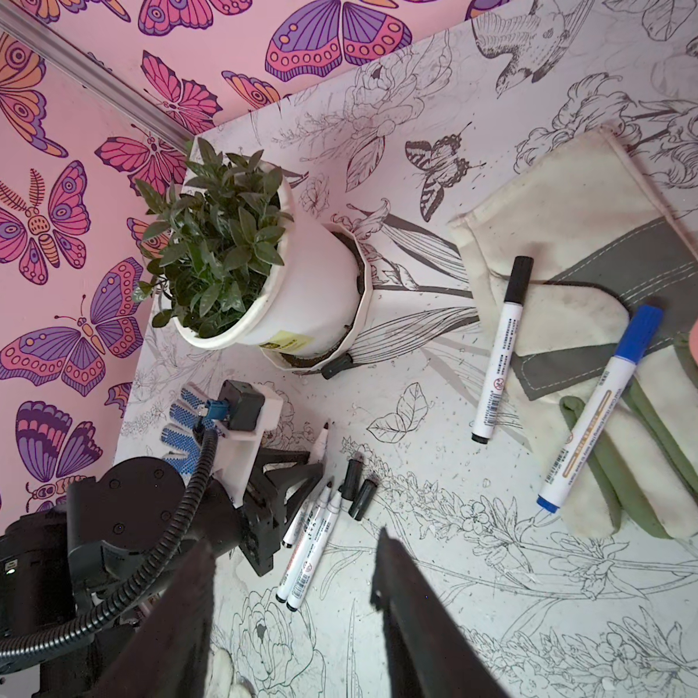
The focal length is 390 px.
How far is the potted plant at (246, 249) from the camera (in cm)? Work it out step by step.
Physical span ≈ 15.2 cm
Edge pixels: (239, 342), (255, 153)
Span in the image = √((255 - 239)² + (342 - 153)²) = 190 px
Distance from the camera = focal length × physical span / span in the image = 390 × 15.2 / 190 = 31.2 cm
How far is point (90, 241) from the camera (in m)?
0.72
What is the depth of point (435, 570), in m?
0.31
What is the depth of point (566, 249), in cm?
29.5
